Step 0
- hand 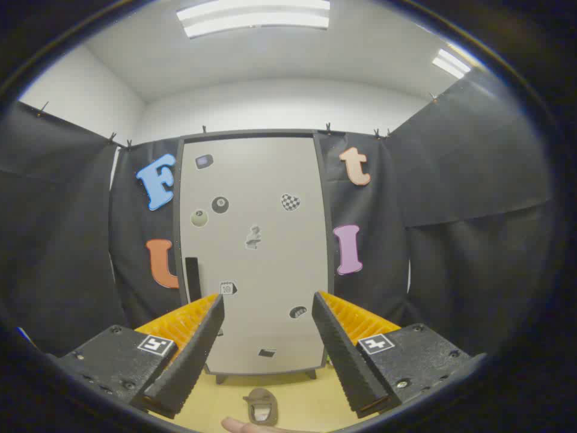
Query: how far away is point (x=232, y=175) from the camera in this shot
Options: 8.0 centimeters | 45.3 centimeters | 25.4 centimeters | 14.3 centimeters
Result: 45.3 centimeters
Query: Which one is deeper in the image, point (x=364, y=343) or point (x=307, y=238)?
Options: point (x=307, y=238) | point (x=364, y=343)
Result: point (x=307, y=238)
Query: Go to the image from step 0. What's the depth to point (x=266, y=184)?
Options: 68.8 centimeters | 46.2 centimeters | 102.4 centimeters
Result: 46.2 centimeters
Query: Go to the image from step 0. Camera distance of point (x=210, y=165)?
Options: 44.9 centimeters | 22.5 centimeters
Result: 44.9 centimeters
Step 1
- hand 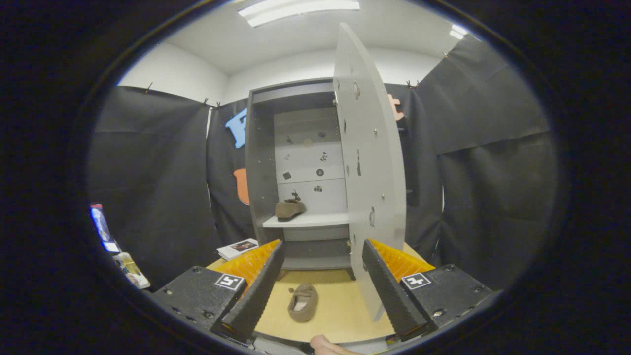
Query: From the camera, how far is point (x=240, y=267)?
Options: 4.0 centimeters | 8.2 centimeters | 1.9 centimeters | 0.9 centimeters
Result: 8.2 centimeters
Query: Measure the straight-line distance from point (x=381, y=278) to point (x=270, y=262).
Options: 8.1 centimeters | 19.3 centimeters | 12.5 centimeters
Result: 8.1 centimeters
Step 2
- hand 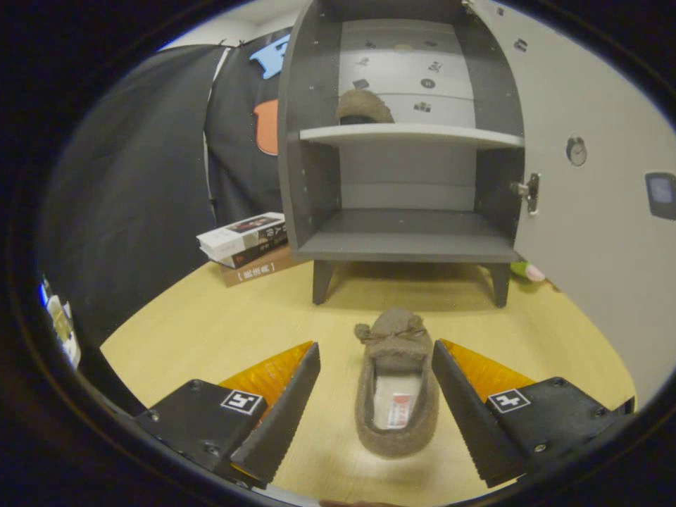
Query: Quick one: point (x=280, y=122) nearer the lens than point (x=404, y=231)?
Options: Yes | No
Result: Yes
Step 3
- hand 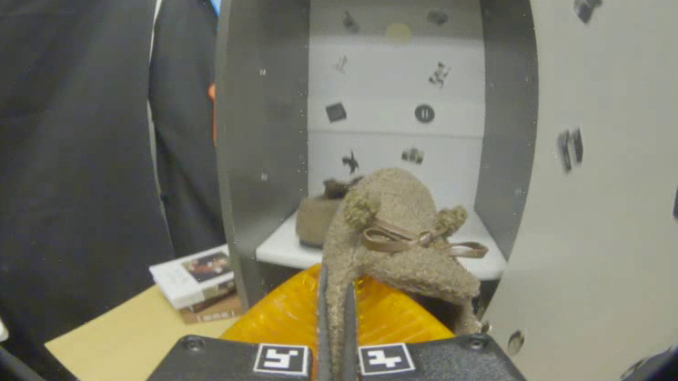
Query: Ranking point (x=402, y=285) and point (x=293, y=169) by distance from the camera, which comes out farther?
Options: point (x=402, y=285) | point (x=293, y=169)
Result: point (x=293, y=169)
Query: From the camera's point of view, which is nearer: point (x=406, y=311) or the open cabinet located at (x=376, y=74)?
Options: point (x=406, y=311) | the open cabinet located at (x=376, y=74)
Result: point (x=406, y=311)
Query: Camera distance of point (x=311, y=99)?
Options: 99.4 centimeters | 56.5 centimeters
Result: 56.5 centimeters
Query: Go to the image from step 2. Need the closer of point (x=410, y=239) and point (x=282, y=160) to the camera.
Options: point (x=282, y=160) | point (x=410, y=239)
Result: point (x=282, y=160)
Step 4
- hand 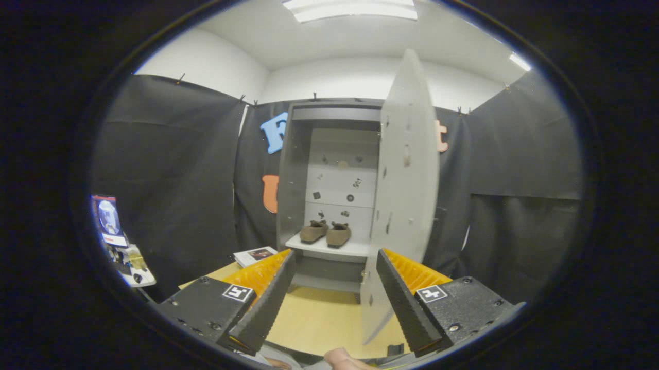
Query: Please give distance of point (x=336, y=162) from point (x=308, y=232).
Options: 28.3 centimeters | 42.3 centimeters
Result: 42.3 centimeters
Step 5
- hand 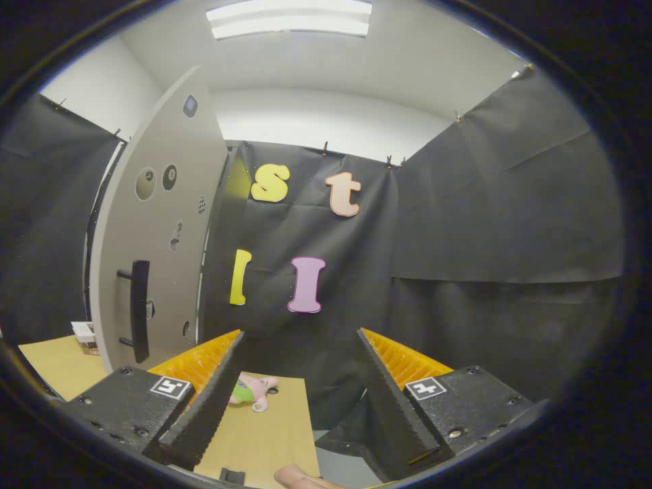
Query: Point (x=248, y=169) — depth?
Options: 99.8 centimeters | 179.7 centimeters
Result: 99.8 centimeters
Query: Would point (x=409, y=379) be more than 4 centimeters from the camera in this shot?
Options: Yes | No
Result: Yes
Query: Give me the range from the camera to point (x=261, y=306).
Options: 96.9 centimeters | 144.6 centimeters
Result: 96.9 centimeters
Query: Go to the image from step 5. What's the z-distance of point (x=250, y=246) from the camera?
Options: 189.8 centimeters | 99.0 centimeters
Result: 99.0 centimeters
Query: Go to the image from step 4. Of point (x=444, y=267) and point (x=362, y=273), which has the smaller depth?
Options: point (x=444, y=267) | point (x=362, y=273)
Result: point (x=362, y=273)
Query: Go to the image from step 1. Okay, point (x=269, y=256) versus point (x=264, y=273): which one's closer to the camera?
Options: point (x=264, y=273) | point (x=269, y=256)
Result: point (x=264, y=273)
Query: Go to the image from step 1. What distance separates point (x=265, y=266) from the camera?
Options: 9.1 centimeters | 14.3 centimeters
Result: 9.1 centimeters
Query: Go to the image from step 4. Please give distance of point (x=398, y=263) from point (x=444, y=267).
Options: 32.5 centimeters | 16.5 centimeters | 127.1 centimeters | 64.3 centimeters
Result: 127.1 centimeters
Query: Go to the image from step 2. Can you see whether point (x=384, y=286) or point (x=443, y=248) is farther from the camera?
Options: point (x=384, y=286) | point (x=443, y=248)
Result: point (x=384, y=286)
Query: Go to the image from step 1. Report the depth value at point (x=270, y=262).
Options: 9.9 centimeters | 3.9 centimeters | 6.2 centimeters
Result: 9.9 centimeters
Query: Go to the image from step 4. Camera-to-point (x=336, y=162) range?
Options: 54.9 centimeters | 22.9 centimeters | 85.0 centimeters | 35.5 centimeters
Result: 85.0 centimeters
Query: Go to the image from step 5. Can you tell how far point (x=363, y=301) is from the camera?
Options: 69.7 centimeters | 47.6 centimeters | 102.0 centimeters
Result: 102.0 centimeters
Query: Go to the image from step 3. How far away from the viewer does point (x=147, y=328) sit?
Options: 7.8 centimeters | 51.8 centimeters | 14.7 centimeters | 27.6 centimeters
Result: 51.8 centimeters
